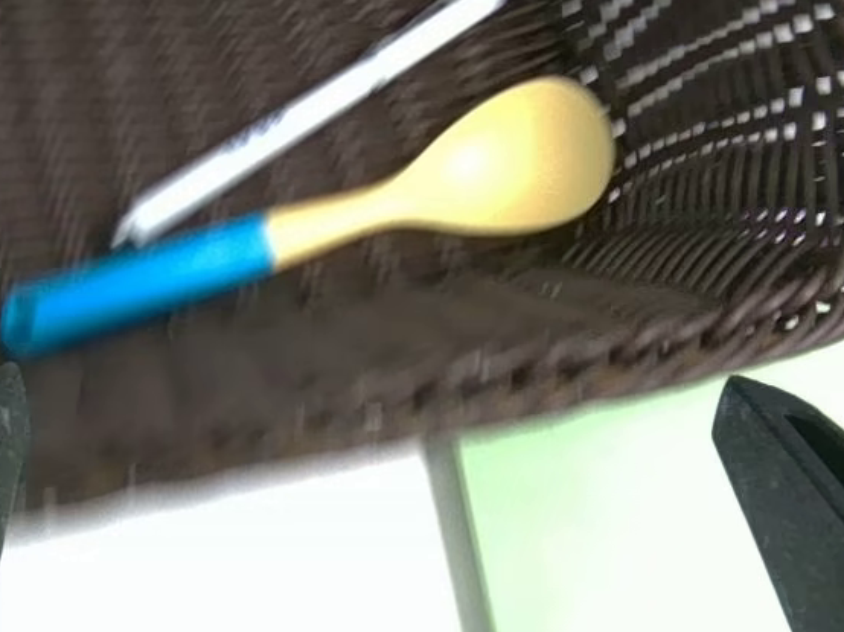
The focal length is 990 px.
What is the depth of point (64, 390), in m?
0.238
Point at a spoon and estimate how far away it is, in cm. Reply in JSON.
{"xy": [508, 177], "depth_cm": 28.5}
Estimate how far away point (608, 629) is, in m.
0.309
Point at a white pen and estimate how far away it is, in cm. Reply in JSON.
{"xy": [203, 180], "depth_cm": 28.8}
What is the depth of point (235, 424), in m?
0.198
